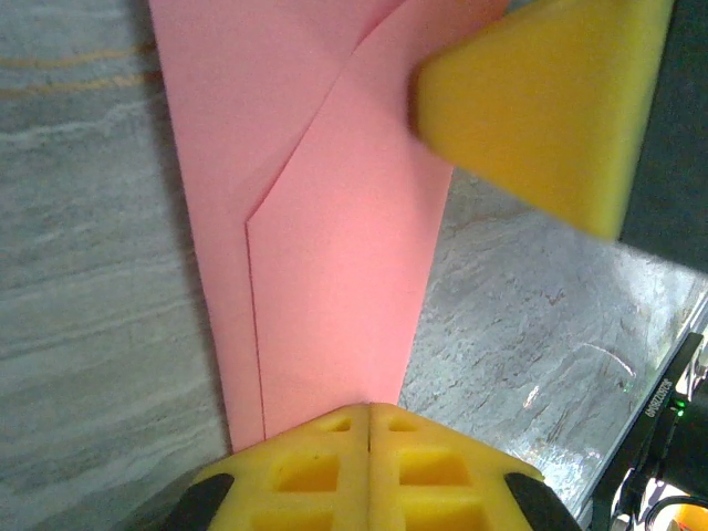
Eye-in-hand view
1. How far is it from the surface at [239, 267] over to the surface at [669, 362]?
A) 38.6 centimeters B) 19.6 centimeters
A
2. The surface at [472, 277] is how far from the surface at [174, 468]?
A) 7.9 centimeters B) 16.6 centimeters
A
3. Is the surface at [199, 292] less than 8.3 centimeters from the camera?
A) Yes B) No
A
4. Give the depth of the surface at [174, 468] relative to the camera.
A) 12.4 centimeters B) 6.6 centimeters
B
